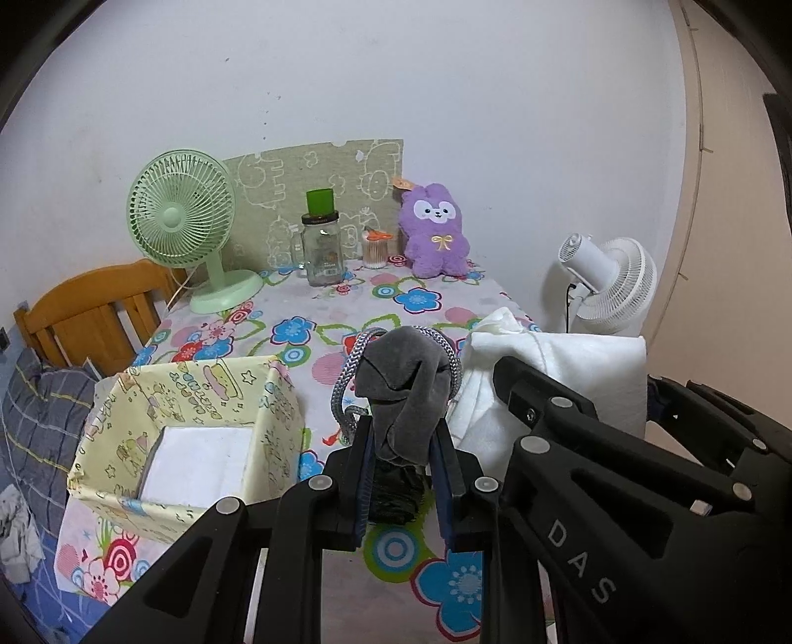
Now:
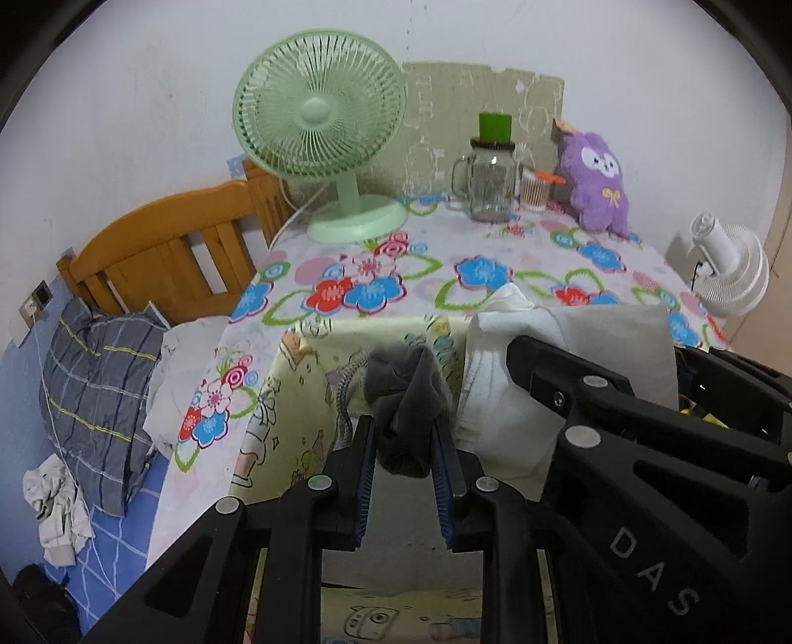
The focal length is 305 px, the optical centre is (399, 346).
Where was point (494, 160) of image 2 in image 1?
[322, 231]
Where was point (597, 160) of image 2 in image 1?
[428, 210]
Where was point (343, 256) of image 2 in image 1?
[204, 324]
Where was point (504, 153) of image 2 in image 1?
[331, 223]
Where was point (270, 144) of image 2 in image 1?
[148, 242]
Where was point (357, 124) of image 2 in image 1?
[200, 223]
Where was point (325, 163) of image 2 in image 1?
[184, 254]
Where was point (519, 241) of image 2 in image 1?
[339, 298]
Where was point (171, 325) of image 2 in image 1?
[102, 378]
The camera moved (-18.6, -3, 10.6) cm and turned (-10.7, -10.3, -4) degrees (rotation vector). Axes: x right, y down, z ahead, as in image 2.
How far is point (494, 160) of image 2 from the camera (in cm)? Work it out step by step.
Same point in image 1: (322, 231)
Lens distortion: too large to triangulate
Depth by eye: about 39.0 cm
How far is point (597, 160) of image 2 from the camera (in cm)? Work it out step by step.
Same point in image 1: (428, 210)
Lens distortion: too large to triangulate
Depth by eye: about 40.1 cm
